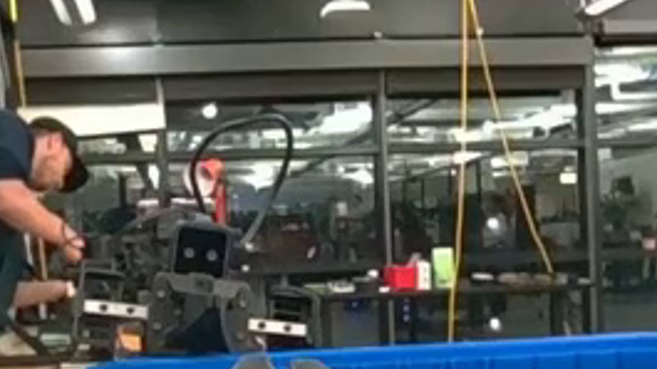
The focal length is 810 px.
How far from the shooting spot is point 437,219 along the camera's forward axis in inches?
215.21

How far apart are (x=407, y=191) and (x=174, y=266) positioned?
488.2 cm

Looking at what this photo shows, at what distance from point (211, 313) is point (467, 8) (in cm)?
529.6

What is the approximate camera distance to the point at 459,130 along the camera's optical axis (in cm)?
555.1

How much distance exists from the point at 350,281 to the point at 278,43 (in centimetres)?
169.2

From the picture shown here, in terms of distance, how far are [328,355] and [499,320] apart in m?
4.874

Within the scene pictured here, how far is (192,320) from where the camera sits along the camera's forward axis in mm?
561

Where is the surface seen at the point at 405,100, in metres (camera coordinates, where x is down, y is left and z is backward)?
(-0.552, -0.493, -5.592)

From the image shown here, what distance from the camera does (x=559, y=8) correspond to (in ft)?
18.691

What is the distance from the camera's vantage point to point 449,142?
5542 millimetres

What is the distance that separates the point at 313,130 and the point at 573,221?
1802 millimetres

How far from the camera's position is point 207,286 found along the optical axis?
1.943ft

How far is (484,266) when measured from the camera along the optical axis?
540.2 cm

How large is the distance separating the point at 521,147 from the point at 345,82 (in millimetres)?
1233

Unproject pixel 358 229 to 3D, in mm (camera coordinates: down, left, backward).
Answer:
(299, -181, -5393)

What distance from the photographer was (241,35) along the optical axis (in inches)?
217.40

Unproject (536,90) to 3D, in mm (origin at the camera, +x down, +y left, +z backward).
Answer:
(-609, -1353, -5647)

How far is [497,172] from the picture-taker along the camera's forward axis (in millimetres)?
5540
